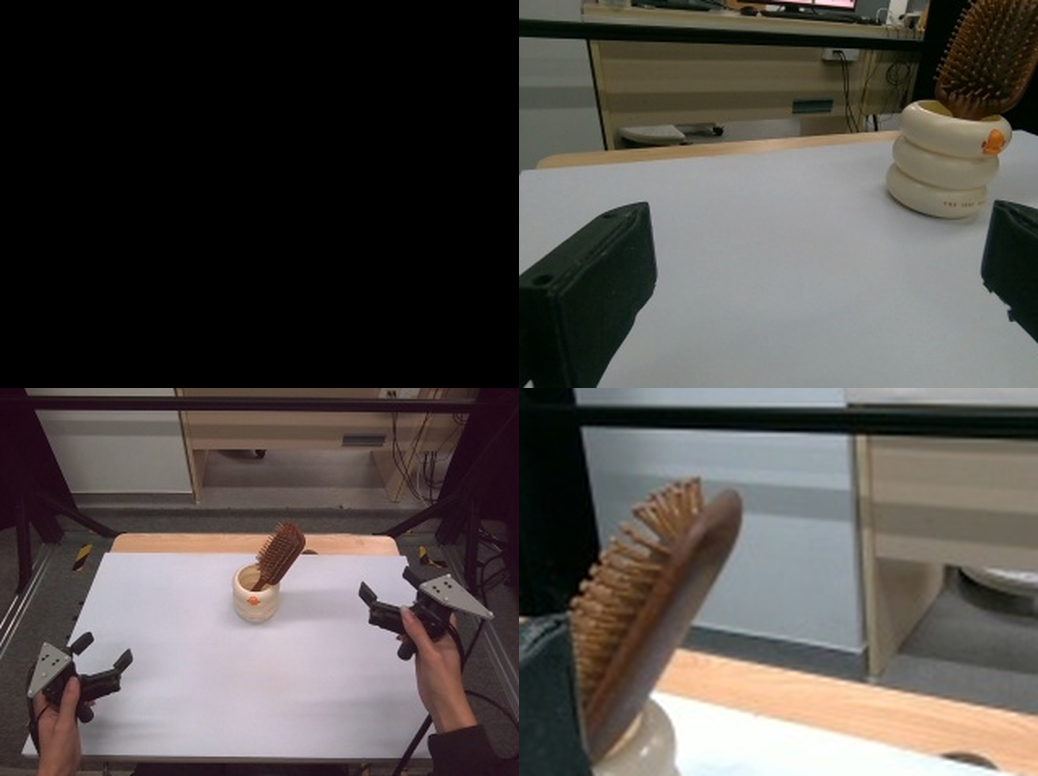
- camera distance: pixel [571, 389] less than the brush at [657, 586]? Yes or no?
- No.
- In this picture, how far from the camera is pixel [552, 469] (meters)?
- The depth is 1.60 metres.
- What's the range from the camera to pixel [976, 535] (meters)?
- I'd estimate 1.46 metres.
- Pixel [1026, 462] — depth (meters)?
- The camera is 1.34 metres from pixel [1026, 462].
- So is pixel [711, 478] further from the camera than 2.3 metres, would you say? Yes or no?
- No.
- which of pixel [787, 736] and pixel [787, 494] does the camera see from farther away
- pixel [787, 494]
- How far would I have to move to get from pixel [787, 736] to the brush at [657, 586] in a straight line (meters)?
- The distance is about 0.25 metres.
